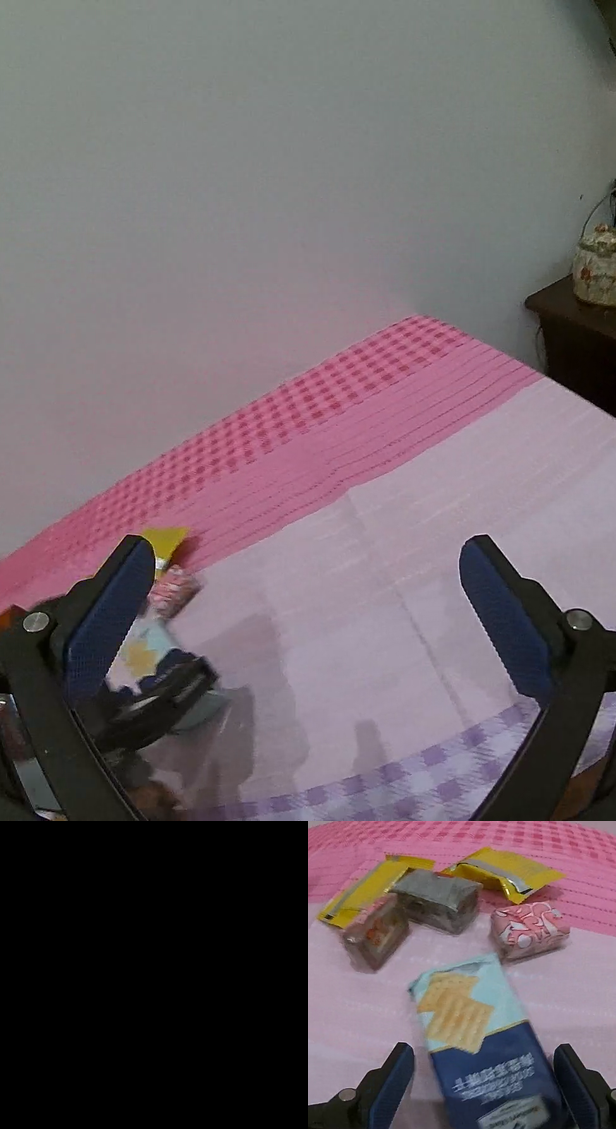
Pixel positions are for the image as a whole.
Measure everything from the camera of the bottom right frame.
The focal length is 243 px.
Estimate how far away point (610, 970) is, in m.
0.16
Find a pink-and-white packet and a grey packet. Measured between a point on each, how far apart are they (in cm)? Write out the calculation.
Pink-and-white packet: pixel (528, 929), depth ≈ 14.5 cm
Grey packet: pixel (436, 899), depth ≈ 15.8 cm
Gap across the image ≈ 6.5 cm
Depth gap = 15.8 - 14.5 = 1.3 cm
Total distance = sqrt(gap across the image^2 + depth gap^2) = sqrt(6.5^2 + 1.3^2) = 6.6 cm
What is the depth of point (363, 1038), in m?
0.13
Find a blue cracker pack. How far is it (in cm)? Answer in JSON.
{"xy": [487, 1055], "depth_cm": 10.9}
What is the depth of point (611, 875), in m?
0.24
